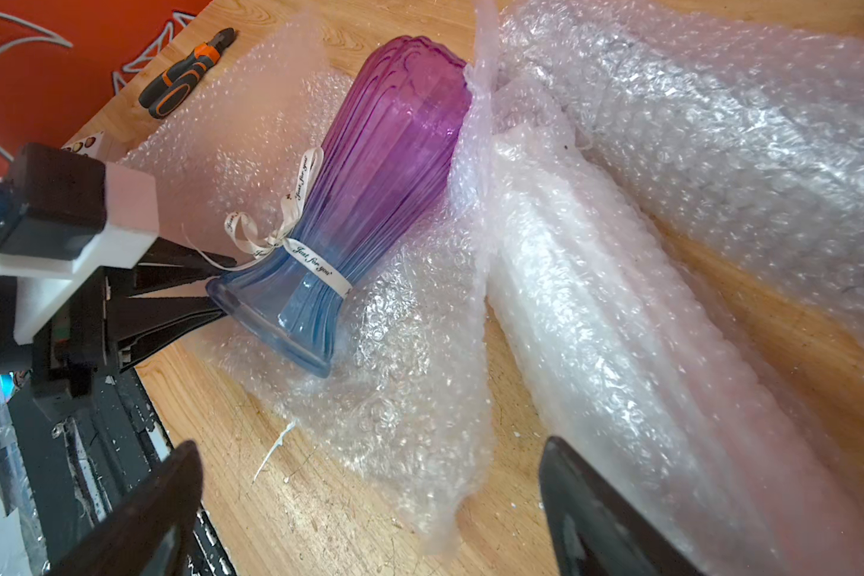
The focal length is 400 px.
Counting only the direction the gripper points, the ribbed vase @ (371, 207) is ahead of the jaw tips by 173 millimeters.
